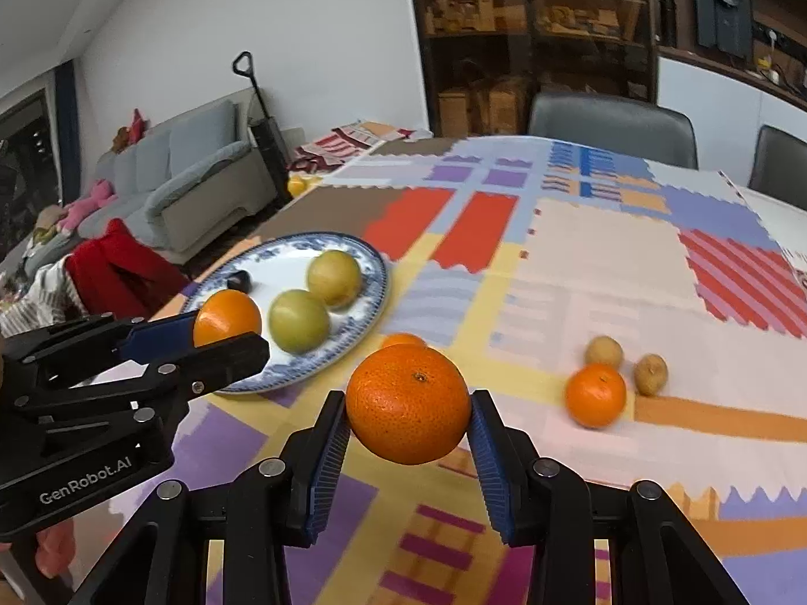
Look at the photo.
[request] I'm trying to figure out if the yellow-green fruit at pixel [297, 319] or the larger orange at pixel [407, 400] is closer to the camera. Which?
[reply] Comparing the yellow-green fruit at pixel [297, 319] with the larger orange at pixel [407, 400], the nearer to the camera is the larger orange.
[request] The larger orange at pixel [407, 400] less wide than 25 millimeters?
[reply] no
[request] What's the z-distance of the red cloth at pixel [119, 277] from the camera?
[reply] By my estimate, the red cloth at pixel [119, 277] is 444 millimeters from the camera.
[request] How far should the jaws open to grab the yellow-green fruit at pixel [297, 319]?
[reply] The yellow-green fruit at pixel [297, 319] measures 46 millimeters across.
